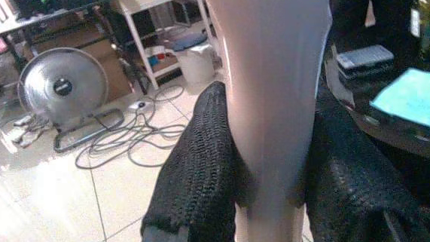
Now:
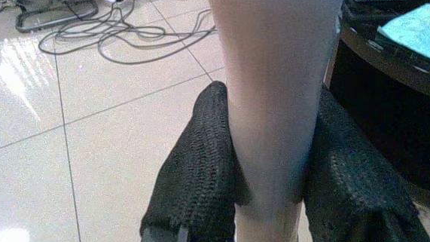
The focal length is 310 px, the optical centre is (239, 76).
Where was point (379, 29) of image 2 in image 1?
[372, 102]
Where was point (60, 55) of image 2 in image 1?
[95, 168]
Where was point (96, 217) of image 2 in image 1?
out of view
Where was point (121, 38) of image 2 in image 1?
[148, 142]
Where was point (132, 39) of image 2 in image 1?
[157, 141]
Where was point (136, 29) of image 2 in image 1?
[160, 131]
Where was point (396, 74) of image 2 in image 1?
[396, 143]
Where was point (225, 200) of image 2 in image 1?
on the gripper
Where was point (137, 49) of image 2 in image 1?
[164, 150]
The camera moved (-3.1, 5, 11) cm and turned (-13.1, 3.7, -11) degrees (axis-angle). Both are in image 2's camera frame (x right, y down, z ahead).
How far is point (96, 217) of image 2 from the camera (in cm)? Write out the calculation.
Match in image 1: out of view, so can't triangulate
Estimated depth: about 78.8 cm
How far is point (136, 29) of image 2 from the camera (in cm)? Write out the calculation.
Match in image 1: (160, 131)
Lens distortion: small
With the camera's turn undone = (160, 131) rotated by (13.1, -3.7, 11) degrees = (137, 42)
Disparity in y = 42 - 29 = 13 px
Pixels from centre = 42 - 76 = -34 px
Depth = (focal length * move down - pixels from centre * move ahead) / disparity = (310 * 5 - (-34) * 11) / 13 = (1550 - (-374)) / 13 = 1924 / 13 = 148.0 cm
